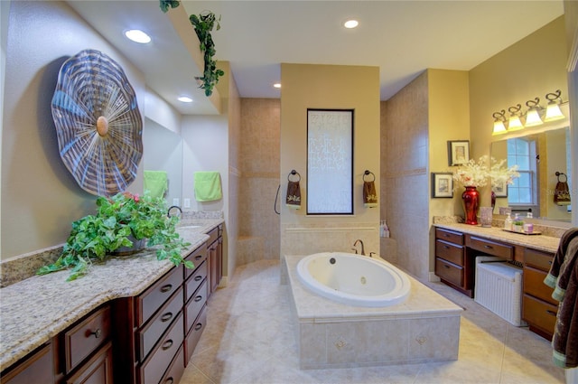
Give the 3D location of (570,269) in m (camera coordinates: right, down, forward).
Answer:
(1.26, 0.35, 1.07)

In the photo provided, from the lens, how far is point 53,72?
4.02 feet

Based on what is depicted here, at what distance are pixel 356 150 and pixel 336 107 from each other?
66 centimetres

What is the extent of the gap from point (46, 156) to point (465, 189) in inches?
168

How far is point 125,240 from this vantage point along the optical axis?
1.27 meters

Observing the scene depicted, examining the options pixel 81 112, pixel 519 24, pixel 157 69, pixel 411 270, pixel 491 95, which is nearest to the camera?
pixel 81 112

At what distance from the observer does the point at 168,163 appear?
9.89ft

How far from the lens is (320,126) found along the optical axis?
334 centimetres

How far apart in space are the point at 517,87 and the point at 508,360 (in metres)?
2.90

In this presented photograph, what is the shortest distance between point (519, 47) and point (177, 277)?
4226mm

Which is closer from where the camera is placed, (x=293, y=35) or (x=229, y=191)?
(x=293, y=35)

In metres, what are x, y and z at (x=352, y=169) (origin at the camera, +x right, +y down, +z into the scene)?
(0.89, -0.32, 3.35)

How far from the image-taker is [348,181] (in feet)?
11.0

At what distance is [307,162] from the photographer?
3316 mm

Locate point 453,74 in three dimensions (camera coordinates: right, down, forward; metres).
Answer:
(2.38, -1.70, 3.45)

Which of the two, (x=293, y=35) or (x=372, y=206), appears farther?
(x=372, y=206)

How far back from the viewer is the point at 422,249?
11.5 feet

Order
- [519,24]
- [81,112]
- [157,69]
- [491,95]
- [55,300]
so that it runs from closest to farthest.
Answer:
[55,300]
[81,112]
[157,69]
[519,24]
[491,95]

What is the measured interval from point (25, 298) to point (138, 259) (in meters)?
0.49

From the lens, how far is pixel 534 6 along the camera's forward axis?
2238mm

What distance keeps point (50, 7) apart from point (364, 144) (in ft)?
10.2

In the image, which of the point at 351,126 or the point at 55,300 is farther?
the point at 351,126

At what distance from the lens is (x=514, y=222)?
9.03ft
